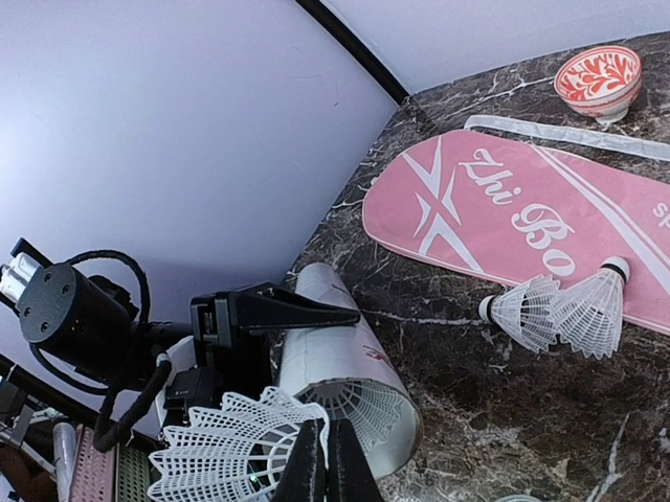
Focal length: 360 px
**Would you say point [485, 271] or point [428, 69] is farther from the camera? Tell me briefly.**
Ranking point [485, 271] and point [428, 69] by depth, the farther comes out as point [428, 69].

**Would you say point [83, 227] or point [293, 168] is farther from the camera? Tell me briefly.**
Ranking point [83, 227] and point [293, 168] by depth, the farther comes out as point [293, 168].

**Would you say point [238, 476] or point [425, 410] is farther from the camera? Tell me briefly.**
Ranking point [238, 476] and point [425, 410] by depth, the farther comes out as point [425, 410].

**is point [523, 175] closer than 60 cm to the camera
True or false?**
true

